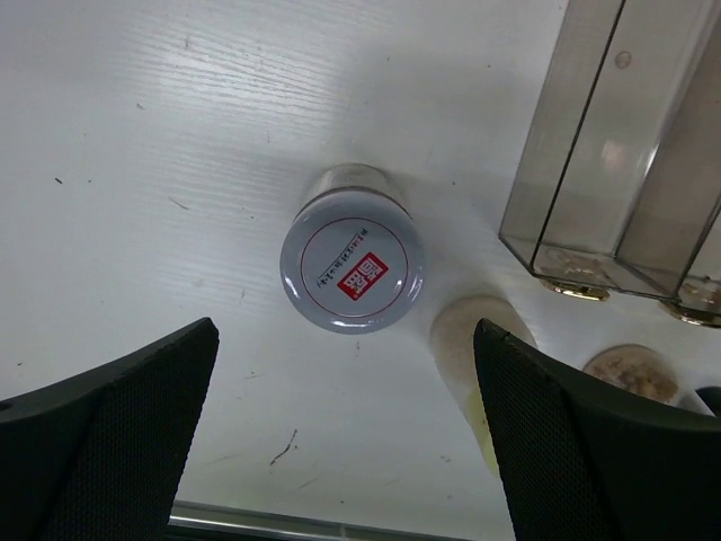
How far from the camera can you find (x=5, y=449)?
0.203 ft

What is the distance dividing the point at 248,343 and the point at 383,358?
9.4 cm

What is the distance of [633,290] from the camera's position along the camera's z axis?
0.223 meters

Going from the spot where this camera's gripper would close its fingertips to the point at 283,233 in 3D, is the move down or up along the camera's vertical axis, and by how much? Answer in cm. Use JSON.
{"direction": "up", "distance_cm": 4.2}

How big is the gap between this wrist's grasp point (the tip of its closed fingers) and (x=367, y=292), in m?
0.040

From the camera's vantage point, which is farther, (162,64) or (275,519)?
(275,519)

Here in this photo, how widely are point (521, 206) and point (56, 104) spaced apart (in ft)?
0.903

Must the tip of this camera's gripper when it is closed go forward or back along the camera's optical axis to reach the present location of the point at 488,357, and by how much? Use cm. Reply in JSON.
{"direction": "back", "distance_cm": 2.1}

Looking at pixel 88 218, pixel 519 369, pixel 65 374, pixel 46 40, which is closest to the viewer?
pixel 519 369

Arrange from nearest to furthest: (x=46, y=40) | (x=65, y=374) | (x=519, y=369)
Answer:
(x=519, y=369)
(x=46, y=40)
(x=65, y=374)

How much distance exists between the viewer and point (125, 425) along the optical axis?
92mm

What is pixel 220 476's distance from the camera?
1.139 feet

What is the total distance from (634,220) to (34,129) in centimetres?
36.3

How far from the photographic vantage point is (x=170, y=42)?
235 mm

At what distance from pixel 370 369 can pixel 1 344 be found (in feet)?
0.835

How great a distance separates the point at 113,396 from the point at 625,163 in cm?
28.7

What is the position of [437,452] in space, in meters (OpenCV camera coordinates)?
(0.060, 0.138, 0.341)

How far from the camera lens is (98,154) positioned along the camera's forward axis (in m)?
0.256

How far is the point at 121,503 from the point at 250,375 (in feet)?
0.739

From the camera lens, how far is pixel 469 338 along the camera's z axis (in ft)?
0.854

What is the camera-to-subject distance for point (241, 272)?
28.5 cm

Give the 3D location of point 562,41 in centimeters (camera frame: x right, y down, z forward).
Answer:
(11.0, -12.7, 23.8)

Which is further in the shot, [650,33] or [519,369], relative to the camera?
[650,33]

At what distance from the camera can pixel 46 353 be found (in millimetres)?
304

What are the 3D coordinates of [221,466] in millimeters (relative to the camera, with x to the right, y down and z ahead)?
(-109, 150, 343)

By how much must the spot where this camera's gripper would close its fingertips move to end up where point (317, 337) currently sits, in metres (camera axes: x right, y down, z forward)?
(-0.024, 0.026, 0.153)

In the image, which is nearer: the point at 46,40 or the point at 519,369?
the point at 519,369
